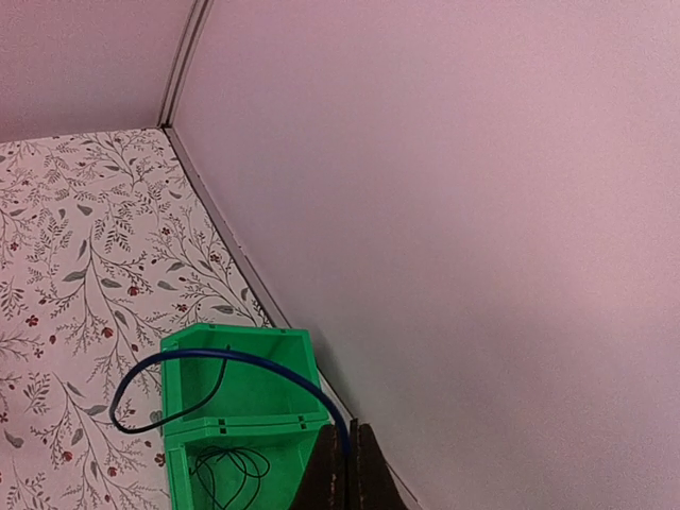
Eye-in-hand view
i need the depth for pixel [453, 201]
Give it in centimetres. Return JSON.
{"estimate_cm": 33.8}

What is the distance between the camera and pixel [598, 489]? Give it in centimetres. Return JSON.
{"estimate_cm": 26.1}

Check if pixel [507, 337] is closer to camera than pixel [560, 188]. Return JSON.
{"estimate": false}

